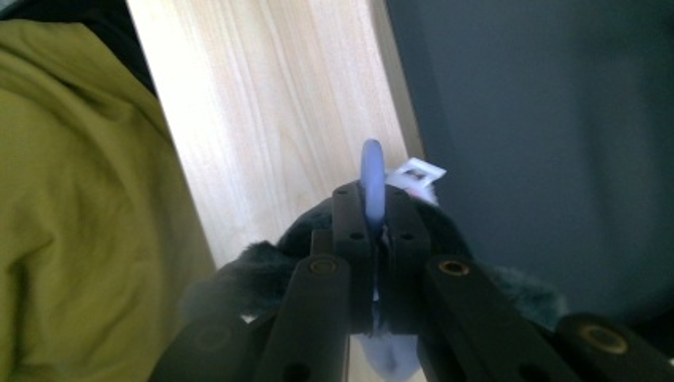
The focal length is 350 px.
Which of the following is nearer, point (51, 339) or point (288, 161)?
point (288, 161)

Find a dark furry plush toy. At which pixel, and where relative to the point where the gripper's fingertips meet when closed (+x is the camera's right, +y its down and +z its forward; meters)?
(263,266), offset (-0.030, 0.016, -0.011)

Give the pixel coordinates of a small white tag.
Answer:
(417, 171)

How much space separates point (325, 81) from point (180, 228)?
6.95 inches

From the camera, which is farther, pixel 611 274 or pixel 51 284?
pixel 51 284

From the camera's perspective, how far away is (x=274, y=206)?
223 millimetres

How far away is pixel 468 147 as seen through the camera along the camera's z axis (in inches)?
7.84

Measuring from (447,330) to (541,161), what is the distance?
170 mm

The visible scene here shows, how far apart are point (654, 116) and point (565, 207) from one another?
0.207 feet

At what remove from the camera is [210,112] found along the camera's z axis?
8.58 inches

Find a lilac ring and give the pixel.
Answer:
(371, 187)

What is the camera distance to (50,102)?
0.26 metres

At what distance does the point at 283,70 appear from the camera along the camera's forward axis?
0.21m

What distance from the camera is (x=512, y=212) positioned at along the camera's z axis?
202mm

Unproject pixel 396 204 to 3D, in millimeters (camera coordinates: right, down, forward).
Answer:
(17, 4, 96)

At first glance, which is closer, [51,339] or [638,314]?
[638,314]

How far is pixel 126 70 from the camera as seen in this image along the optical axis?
0.28 m

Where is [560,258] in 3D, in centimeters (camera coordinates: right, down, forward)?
(13.2, 4.0, 20.2)

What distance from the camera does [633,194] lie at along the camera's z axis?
19.0 centimetres

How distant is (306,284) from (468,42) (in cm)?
17.7
